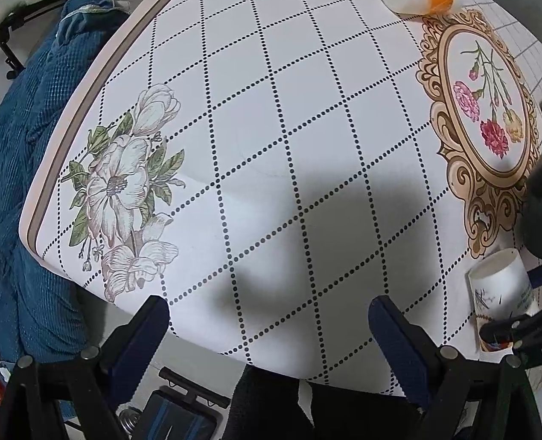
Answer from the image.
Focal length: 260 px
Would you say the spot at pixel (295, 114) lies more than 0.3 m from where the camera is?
Nope.
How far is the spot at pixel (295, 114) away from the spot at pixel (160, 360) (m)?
~1.029 m.
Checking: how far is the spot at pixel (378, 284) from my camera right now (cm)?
~18.4 cm.
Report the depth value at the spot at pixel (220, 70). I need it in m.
~0.204 m.
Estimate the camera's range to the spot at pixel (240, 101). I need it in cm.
~20.0 cm.
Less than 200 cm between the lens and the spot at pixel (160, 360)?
Yep.
